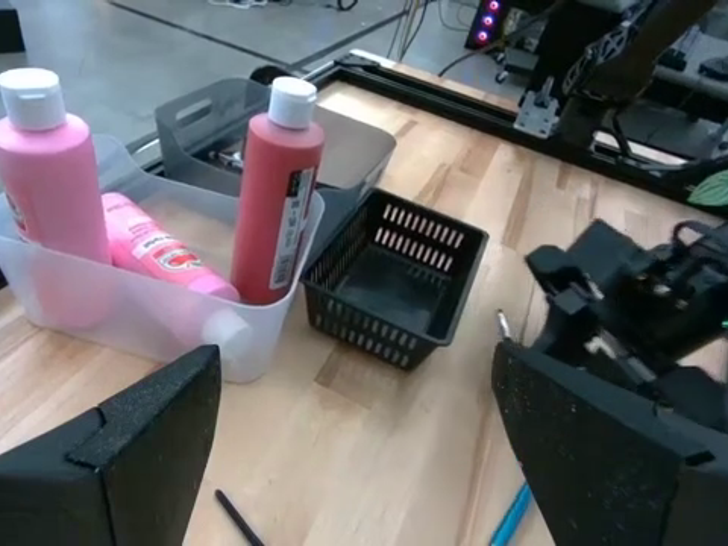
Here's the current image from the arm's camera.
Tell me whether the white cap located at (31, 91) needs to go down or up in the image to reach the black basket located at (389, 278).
Down.
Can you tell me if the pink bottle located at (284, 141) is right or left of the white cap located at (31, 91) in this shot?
Right.
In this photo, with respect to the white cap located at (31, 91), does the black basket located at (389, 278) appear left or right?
Right.
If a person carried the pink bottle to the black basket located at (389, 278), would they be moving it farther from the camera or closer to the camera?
Farther.
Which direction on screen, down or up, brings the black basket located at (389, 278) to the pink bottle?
Up.
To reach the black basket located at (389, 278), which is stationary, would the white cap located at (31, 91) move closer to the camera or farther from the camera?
Farther.
